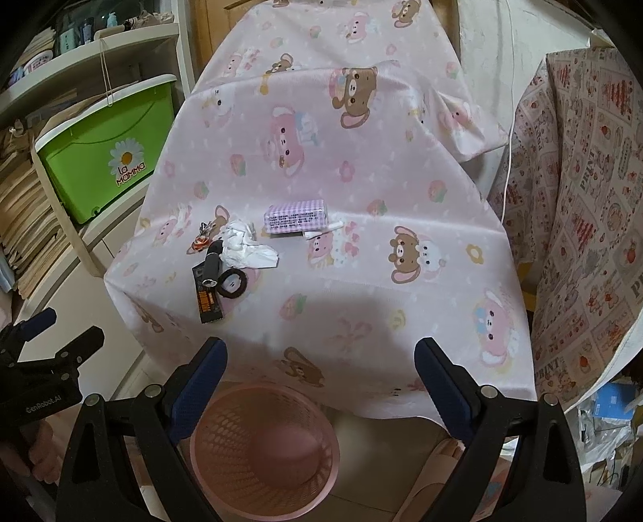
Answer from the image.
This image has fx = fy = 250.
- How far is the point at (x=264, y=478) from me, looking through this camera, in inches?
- 15.6 in
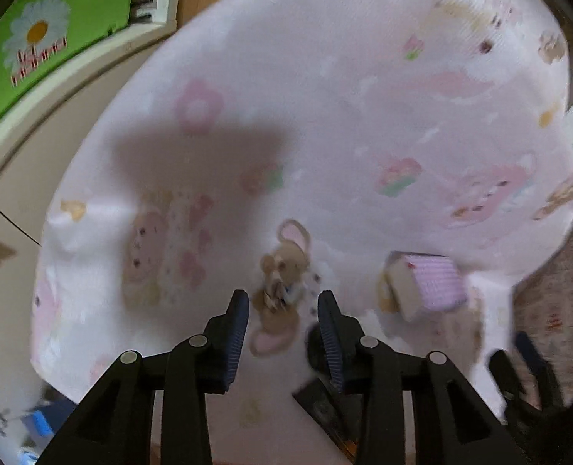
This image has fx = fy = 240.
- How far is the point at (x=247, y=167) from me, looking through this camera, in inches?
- 4.8 in
